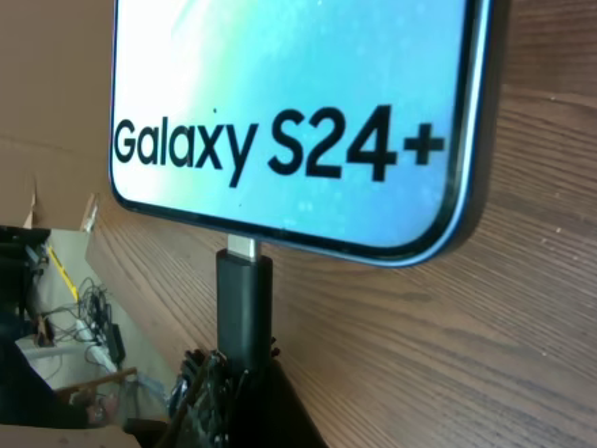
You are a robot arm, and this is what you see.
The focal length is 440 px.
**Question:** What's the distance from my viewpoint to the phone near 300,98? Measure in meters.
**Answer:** 0.058

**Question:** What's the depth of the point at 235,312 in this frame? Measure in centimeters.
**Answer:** 8.5

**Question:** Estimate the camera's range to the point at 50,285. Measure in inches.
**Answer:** 121.8

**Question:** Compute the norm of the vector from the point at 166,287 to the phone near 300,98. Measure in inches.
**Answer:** 23.5

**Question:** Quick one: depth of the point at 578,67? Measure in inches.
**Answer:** 11.9

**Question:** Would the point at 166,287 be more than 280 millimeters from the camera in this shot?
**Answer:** Yes.

